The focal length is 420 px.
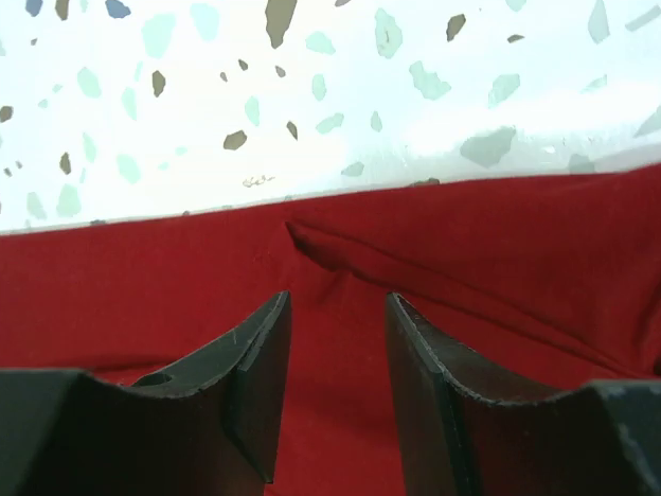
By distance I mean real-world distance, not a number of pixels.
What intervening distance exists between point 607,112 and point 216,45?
171mm

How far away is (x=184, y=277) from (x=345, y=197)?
0.328ft

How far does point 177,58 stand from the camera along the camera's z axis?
0.681 ft

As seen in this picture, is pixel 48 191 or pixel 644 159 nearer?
pixel 644 159

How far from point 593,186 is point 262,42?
0.499ft

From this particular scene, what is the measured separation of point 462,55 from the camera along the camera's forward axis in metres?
0.17

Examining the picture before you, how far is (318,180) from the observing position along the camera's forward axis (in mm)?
196

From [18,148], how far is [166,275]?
0.422 ft

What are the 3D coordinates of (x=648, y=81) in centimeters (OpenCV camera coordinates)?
(11.5, -6.0, 14.7)

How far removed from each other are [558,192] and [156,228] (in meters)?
0.20

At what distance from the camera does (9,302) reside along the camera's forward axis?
0.28 m

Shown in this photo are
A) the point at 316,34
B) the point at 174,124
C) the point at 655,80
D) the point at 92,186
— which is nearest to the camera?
the point at 655,80

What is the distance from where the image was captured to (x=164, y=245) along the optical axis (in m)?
0.23

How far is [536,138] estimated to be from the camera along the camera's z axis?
0.532ft

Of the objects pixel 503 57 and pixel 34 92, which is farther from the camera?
pixel 34 92

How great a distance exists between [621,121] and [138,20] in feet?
0.73

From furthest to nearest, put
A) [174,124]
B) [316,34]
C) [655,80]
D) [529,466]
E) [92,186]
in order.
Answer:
[92,186], [174,124], [316,34], [655,80], [529,466]

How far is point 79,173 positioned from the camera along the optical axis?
9.60 inches

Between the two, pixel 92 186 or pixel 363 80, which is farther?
pixel 92 186

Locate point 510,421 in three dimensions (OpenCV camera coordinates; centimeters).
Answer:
(2.0, 1.9, 4.5)

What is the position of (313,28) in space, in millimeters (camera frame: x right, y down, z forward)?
(-8, -96, 183)

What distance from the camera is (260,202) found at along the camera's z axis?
20.8cm

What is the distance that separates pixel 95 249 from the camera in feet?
0.81
